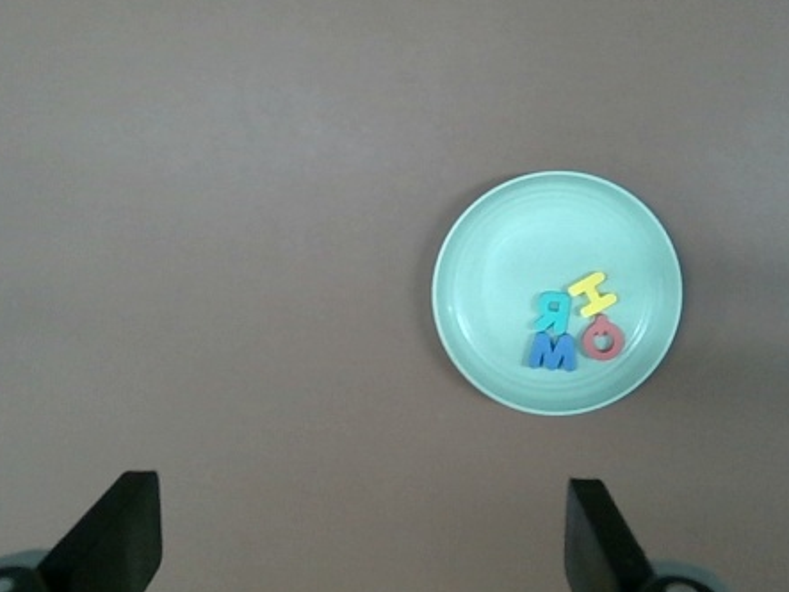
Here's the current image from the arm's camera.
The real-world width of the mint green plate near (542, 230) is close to 202 millimeters.
